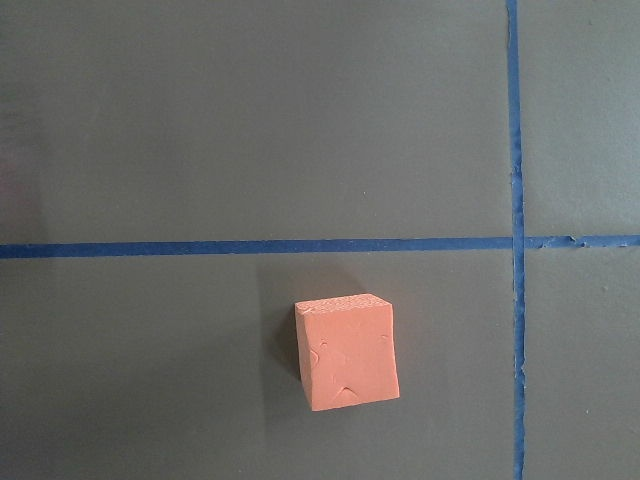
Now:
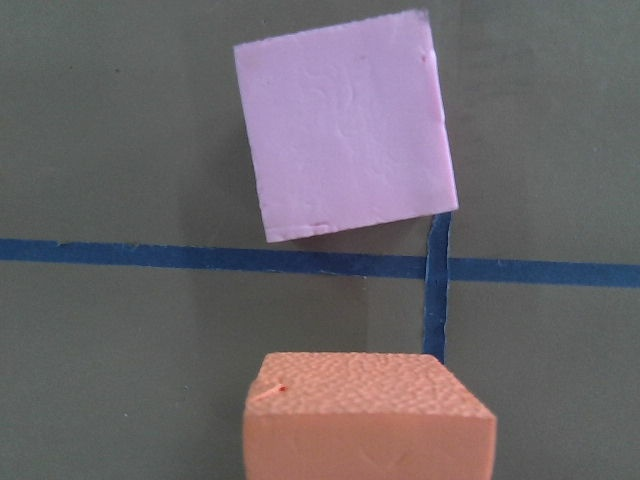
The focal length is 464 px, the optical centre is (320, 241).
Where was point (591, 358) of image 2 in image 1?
[46, 299]
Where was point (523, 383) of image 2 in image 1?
[6, 317]
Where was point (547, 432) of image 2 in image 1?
[24, 345]
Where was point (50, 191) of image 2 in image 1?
out of view
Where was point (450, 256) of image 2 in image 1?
out of view
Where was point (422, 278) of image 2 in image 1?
out of view
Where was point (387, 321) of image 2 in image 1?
out of view
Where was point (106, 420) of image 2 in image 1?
out of view
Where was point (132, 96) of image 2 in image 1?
out of view
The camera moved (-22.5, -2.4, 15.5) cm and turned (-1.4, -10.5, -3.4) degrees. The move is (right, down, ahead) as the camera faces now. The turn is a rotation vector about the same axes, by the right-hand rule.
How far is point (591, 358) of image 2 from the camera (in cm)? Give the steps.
In image 1: (46, 299)
Lens distortion: small
Corrected for the turn = (46, 299) rotated by (1.4, 10.5, 3.4) degrees = (149, 271)
Parallax in x = 149 − 591 = -442 px
Pixels from centre = 149 − 320 = -171 px
Depth = (focal length × move right − pixels from centre × move ahead) ÷ parallax = (464 × (-22.5) − (-171) × 15.5) ÷ (-442) = (-10440 − (-2650.5)) ÷ (-442) = -7789.5 ÷ (-442) = 17.6 cm
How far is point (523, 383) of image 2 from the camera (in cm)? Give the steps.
In image 1: (6, 317)
Lens distortion: small
Corrected for the turn = (6, 317) rotated by (1.4, 10.5, 3.4) degrees = (115, 284)
Parallax in x = 115 − 523 = -408 px
Pixels from centre = 115 − 320 = -205 px
Depth = (focal length × move right − pixels from centre × move ahead) ÷ parallax = (464 × (-22.5) − (-205) × 15.5) ÷ (-408) = (-10440 − (-3177.5)) ÷ (-408) = -7262.5 ÷ (-408) = 17.8 cm
